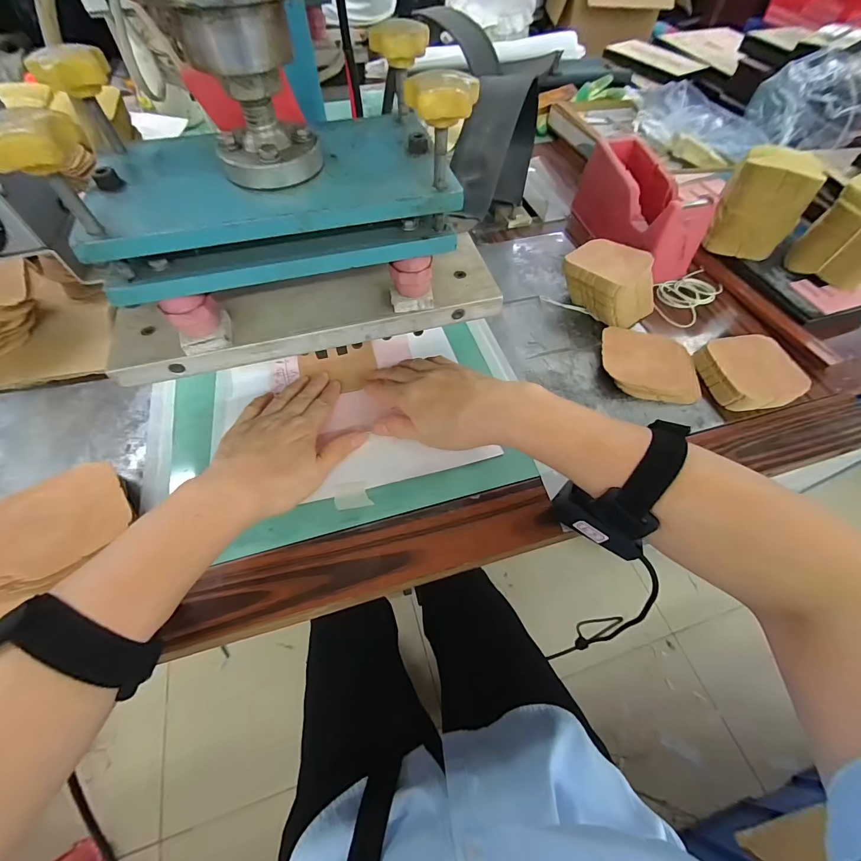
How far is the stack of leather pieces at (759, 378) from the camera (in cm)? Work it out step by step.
Edges: (699, 375), (809, 376)
Real size ≈ 11.6 cm
Apparent size = √((809 - 699)² + (376 - 375)²) = 110 px
Focal length ≈ 380 px
Depth = focal length · real size / apparent size = 380 · 11.6 / 110 = 40.1 cm
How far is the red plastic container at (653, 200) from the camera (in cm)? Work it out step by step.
Edges: (580, 177), (703, 239)
Real size ≈ 18.2 cm
Apparent size = √((703 - 580)² + (239 - 177)²) = 138 px
Depth = focal length · real size / apparent size = 380 · 18.2 / 138 = 50.1 cm
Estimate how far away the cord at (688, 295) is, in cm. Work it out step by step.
Edges: (702, 270), (662, 318)
Real size ≈ 7.9 cm
Apparent size = √((702 - 662)² + (318 - 270)²) = 62 px
Depth = focal length · real size / apparent size = 380 · 7.9 / 62 = 48.4 cm
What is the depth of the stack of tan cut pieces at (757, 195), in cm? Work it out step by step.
Edges: (796, 149), (724, 256)
Real size ≈ 15.5 cm
Apparent size = √((796 - 724)² + (256 - 149)²) = 129 px
Depth = focal length · real size / apparent size = 380 · 15.5 / 129 = 45.7 cm
